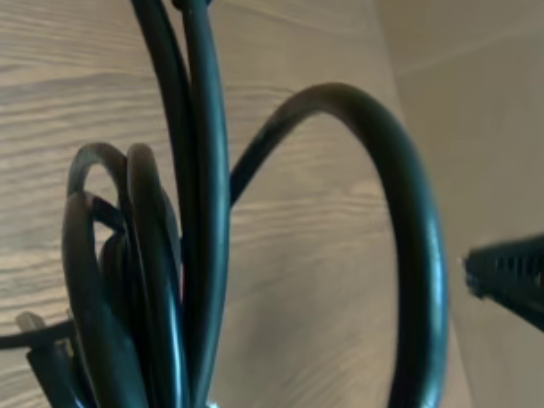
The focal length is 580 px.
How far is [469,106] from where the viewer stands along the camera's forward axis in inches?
36.12

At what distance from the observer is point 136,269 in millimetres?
85

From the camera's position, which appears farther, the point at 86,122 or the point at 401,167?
the point at 86,122

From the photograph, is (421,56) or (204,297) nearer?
(204,297)

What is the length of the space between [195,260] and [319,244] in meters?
0.566

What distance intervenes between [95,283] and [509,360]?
0.947 m

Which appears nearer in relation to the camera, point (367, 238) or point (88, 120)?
point (88, 120)

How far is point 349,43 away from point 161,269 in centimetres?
80.3

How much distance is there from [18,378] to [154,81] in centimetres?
26.5

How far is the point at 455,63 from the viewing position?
3.029 feet

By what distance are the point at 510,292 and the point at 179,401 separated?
12.80 inches

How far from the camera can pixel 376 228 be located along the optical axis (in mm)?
780

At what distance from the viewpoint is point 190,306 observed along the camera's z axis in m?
0.084

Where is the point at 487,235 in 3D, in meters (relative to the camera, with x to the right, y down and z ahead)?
(0.311, 0.048, 0.922)

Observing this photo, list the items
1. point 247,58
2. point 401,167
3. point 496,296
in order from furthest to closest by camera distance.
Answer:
point 247,58, point 496,296, point 401,167

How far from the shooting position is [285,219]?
0.601 meters

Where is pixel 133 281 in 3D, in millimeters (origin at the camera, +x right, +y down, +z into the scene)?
(-21, 12, 85)

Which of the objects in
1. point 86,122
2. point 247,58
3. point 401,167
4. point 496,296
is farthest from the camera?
point 247,58

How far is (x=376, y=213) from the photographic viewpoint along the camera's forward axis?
78.9 centimetres

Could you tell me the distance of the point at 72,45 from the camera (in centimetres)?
41.0

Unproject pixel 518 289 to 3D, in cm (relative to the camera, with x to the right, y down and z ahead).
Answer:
(14.1, 5.0, 36.5)

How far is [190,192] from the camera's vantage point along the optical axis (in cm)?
8.6

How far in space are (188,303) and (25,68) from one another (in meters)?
0.341
